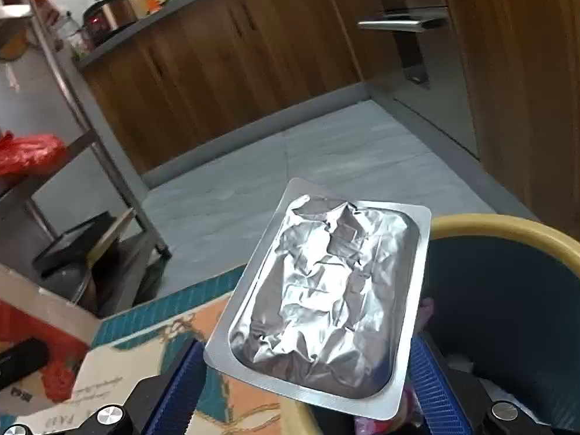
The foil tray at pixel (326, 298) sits 12.2 centimeters from the camera.
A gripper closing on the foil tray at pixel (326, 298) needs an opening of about 6.4 centimeters.
